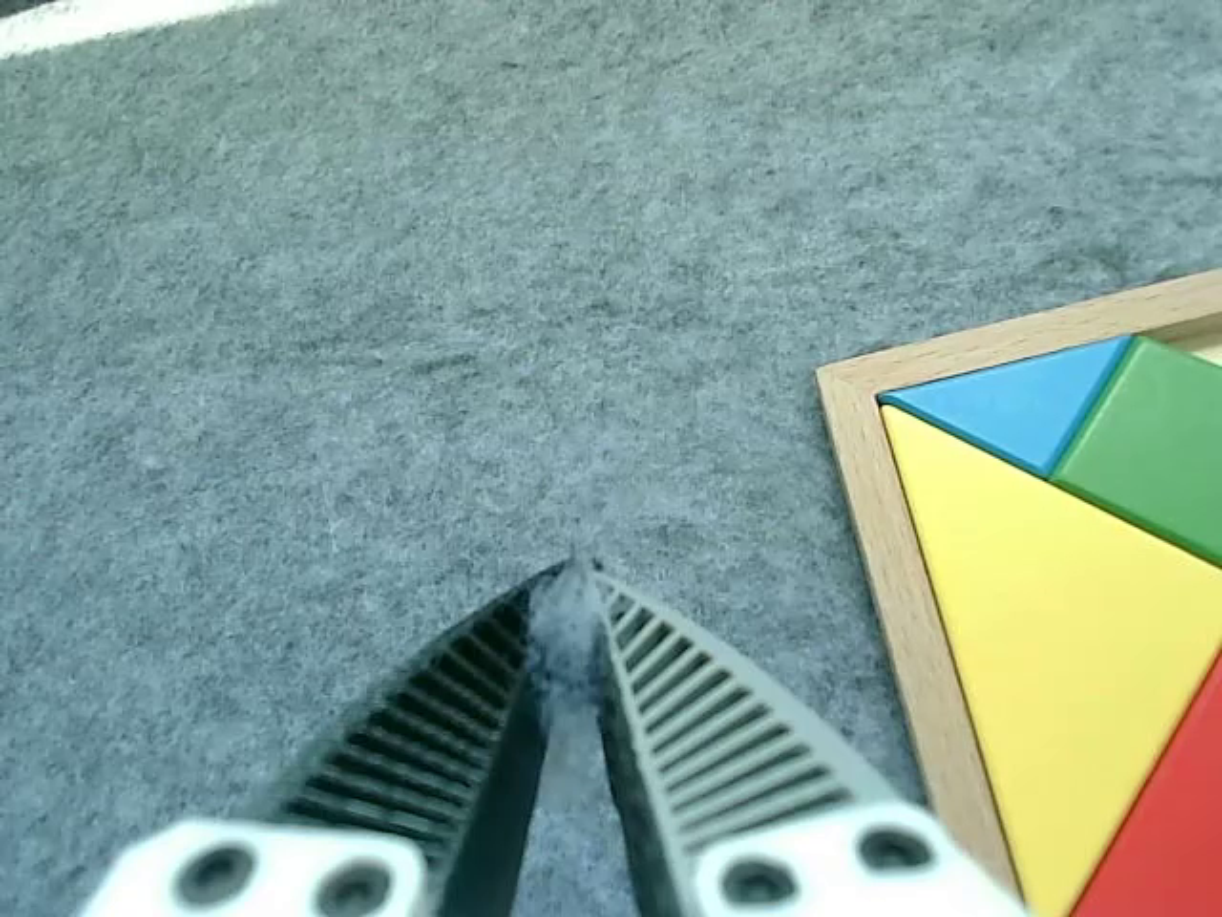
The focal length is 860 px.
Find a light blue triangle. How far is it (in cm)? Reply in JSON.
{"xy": [1020, 409], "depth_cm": 16.7}
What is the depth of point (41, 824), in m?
0.196
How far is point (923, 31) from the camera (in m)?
0.217
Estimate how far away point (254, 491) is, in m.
0.219
